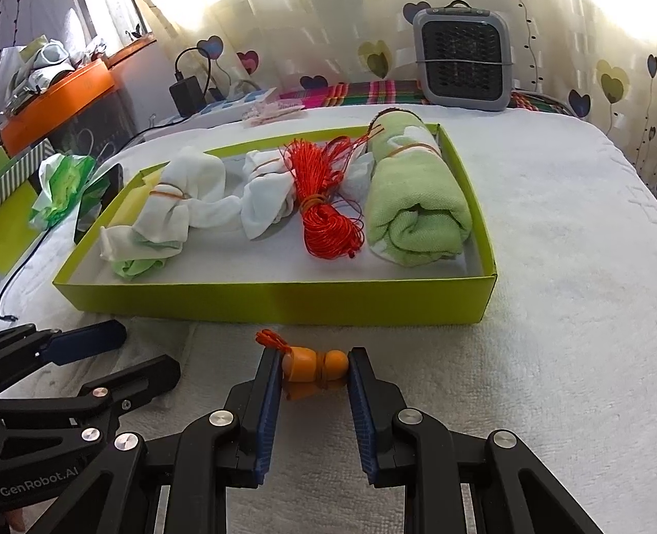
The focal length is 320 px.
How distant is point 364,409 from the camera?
8.2cm

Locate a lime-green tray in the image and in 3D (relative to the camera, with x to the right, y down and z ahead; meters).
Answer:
(262,296), at (-0.028, 0.012, 0.134)

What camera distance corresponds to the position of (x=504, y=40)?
9.70 inches

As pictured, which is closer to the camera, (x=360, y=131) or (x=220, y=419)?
(x=220, y=419)

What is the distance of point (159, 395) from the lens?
0.136 m

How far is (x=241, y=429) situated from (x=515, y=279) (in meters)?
0.147

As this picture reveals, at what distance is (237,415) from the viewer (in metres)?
0.077

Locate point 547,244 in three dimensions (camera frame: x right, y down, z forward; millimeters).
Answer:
(133, -15, 158)

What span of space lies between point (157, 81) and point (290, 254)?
1.985ft

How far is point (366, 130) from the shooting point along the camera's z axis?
0.719ft

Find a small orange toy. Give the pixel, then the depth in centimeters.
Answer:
[313, 365], 10.8 centimeters

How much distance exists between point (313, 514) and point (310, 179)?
0.179 m

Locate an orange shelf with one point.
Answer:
(62, 103)

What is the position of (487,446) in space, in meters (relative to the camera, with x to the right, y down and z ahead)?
(0.041, 0.045, 0.063)

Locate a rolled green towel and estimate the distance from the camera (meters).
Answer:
(416, 211), 0.141 meters

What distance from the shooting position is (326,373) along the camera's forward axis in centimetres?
10.8

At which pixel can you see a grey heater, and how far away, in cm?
(465, 57), 28.1 cm

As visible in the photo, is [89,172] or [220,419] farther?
[89,172]

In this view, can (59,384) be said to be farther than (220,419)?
Yes

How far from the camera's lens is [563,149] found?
0.223 m

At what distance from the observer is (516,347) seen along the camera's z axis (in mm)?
122

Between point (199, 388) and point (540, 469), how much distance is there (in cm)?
14.3
